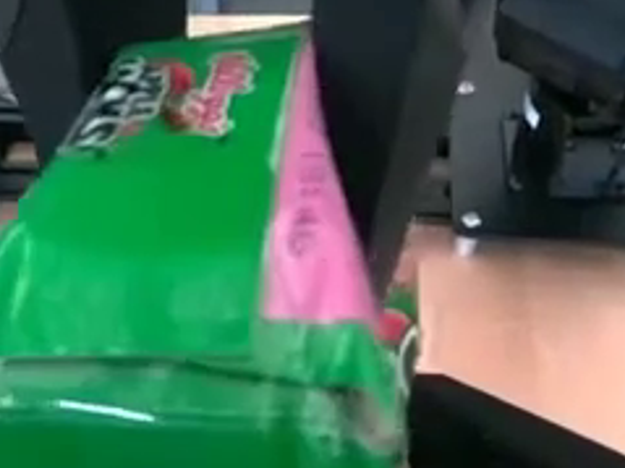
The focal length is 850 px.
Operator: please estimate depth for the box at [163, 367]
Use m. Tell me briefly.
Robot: Close to 0.060 m.
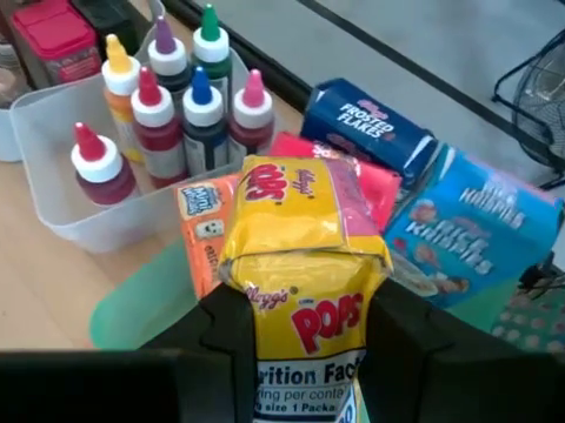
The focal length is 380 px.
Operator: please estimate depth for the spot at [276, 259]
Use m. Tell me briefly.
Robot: Close to 0.081 m.
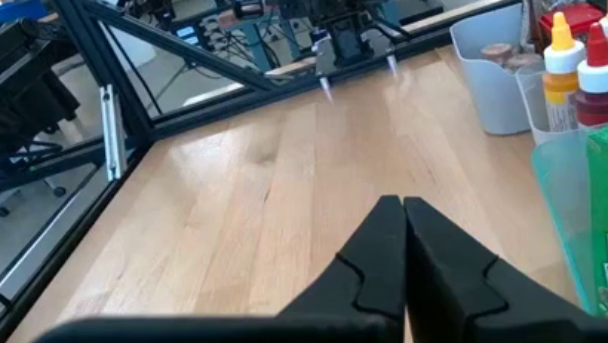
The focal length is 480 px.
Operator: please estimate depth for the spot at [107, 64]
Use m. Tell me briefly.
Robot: Close to 0.747 m.
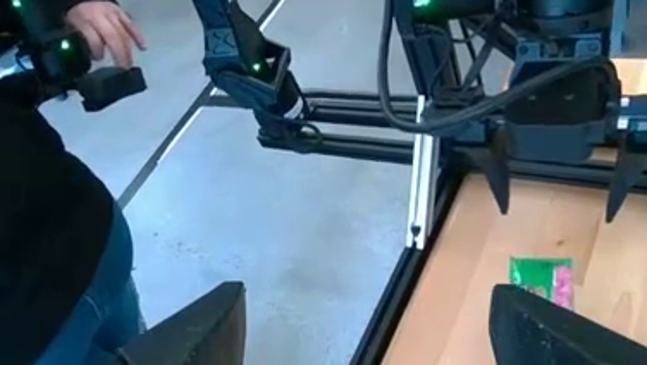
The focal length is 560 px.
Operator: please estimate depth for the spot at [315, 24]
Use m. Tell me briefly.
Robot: Close to 2.669 m.
